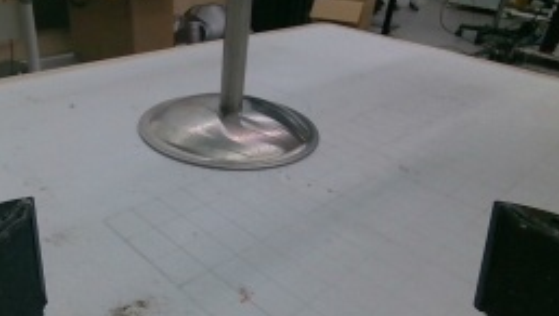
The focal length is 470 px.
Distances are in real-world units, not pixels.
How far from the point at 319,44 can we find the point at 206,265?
512 millimetres

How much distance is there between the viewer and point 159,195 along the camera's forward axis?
0.968 feet

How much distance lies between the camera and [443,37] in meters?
3.594

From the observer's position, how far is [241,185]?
0.319 m

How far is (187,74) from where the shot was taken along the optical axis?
1.692 feet

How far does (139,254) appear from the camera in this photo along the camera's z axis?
0.241 metres

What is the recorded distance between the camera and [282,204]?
0.305 meters

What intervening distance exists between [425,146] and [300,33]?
1.284 feet

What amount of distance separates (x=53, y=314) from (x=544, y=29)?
369.9cm

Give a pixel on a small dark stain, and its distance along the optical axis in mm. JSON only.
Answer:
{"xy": [128, 314], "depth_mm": 203}

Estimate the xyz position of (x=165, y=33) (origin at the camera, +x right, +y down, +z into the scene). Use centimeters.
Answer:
(-59.3, -64.2, 242.4)

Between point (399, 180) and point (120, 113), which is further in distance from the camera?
point (120, 113)

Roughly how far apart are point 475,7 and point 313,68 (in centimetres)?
395.2

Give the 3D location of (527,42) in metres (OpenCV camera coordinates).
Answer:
(1.645, -0.769, 3.491)

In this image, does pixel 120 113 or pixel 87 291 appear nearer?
pixel 87 291

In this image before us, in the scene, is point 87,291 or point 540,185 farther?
point 540,185

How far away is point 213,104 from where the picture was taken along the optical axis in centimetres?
41.4

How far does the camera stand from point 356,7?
8.879 ft
